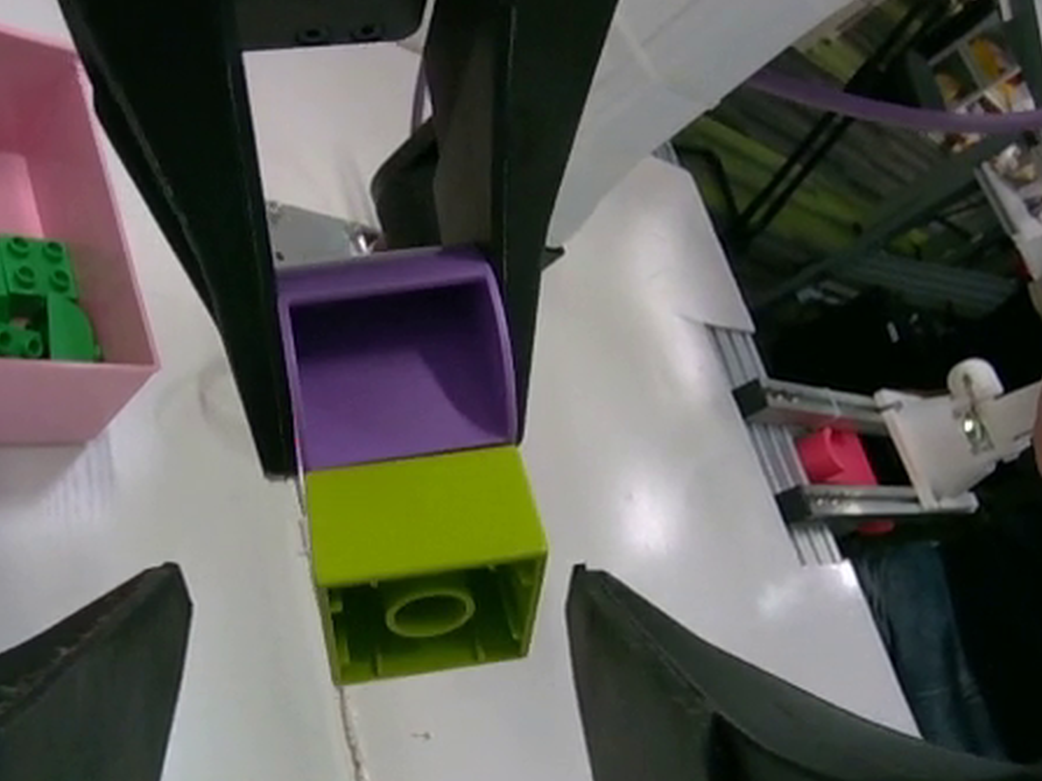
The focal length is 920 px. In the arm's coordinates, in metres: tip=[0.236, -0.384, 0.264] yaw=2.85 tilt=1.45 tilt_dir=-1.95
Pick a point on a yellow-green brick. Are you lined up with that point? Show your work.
Yellow-green brick: at (425, 565)
Spot straight below the gripper: (373, 590)
Error right in the picture ≈ -0.008 m (measured in the arm's xy plane; from this camera angle, the point appears right of the landing spot)
Error up in the picture ≈ -0.009 m (measured in the arm's xy plane; from this camera angle, the point appears above the landing spot)
Picture right, in the arm's axes = (cos(yaw), sin(yaw)) = (cos(2.85), sin(2.85)) = (-0.958, 0.287)
Picture up, in the arm's axes = (-sin(yaw), cos(yaw)) = (-0.287, -0.958)
Move = error right × picture right + error up × picture up = -0.008 × (-0.958, 0.287) + (-0.009) × (-0.287, -0.958) = (0.010, 0.006) m
Goal = tip + move = (0.236, -0.384) + (0.010, 0.006) = (0.246, -0.378) m
Distance to move = √(0.010² + 0.006²) = 0.012 m
Lined up (within 0.02 m)? 0.012 < 0.02, so yes
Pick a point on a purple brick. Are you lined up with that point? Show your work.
Purple brick: at (395, 360)
Spot straight below the gripper: (373, 590)
Error right in the picture ≈ -0.011 m (measured in the arm's xy plane; from this camera angle, the point appears right of the landing spot)
Error up in the picture ≈ 0.026 m
Picture right, in the arm's axes = (cos(yaw), sin(yaw)) = (cos(2.85), sin(2.85)) = (-0.958, 0.287)
Picture up, in the arm's axes = (-sin(yaw), cos(yaw)) = (-0.287, -0.958)
Move = error right × picture right + error up × picture up = -0.011 × (-0.958, 0.287) + 0.026 × (-0.287, -0.958) = (0.003, -0.028) m
Goal = tip + move = (0.236, -0.384) + (0.003, -0.028) = (0.239, -0.412) m
Distance to move = √(0.003² + (-0.028)²) = 0.028 m
Lined up (within 0.02 m)? 0.028 ≥ 0.02, so no
